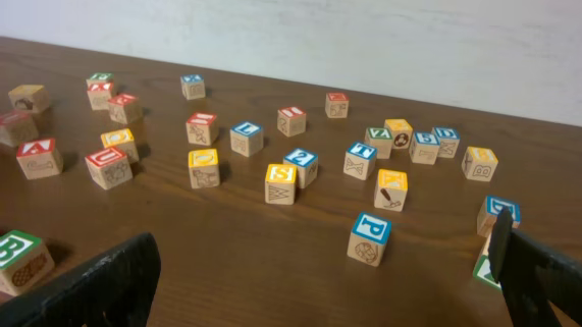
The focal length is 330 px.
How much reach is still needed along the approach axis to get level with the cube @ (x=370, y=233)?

15 cm

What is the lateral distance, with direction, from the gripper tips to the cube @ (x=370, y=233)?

right: 4 cm

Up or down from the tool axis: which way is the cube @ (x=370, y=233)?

down

